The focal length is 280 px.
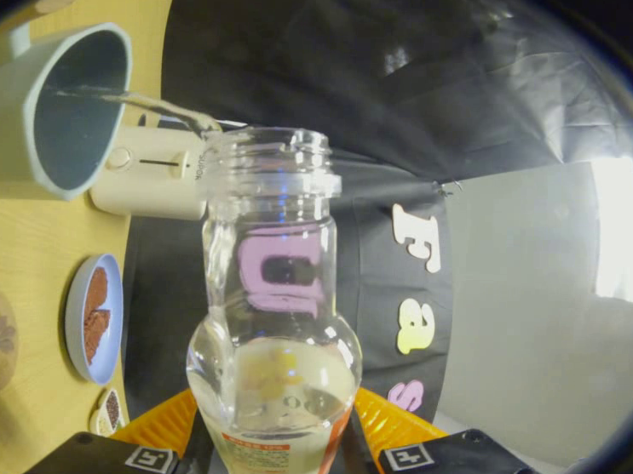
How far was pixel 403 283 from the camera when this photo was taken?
1162mm

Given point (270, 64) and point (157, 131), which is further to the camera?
point (270, 64)

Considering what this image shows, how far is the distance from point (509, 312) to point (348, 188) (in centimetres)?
125.9

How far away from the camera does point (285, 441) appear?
70mm

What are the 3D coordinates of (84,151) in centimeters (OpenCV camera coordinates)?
(-9.2, -4.6, 8.0)

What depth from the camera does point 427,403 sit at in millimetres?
1052

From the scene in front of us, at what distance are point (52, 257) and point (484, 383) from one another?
204.0 cm

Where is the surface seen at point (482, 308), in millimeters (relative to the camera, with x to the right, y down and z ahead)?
(1039, 456, 1451)

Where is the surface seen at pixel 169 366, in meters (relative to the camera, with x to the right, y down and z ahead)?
(-0.388, 0.389, 0.592)

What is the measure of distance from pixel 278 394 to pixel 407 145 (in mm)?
1263

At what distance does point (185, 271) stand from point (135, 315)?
20.5 cm

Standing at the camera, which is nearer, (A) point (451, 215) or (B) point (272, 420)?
(B) point (272, 420)

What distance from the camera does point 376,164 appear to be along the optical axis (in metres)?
1.336

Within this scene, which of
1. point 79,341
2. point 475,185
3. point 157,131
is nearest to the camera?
point 79,341

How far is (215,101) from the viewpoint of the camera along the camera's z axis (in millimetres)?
781

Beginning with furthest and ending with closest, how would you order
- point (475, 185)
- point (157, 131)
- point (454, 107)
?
point (475, 185) > point (454, 107) > point (157, 131)

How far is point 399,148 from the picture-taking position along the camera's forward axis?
116.6 cm

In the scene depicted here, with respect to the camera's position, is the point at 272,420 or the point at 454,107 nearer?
the point at 272,420

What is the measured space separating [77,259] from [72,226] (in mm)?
51

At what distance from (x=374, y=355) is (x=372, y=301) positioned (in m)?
0.238

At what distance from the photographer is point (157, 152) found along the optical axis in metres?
0.297

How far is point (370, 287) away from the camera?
1.046 metres

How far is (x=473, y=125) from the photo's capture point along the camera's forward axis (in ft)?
3.041
